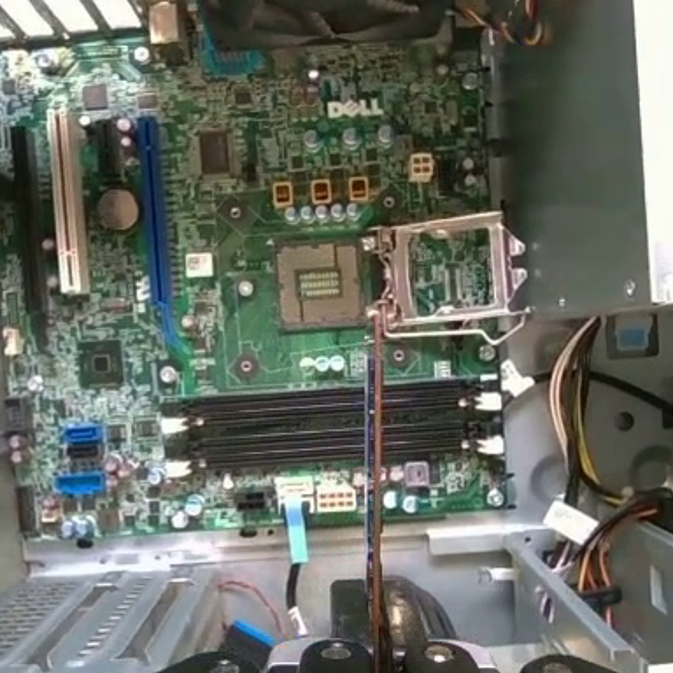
The width of the square processor socket at (319, 284) is 3.9 cm.
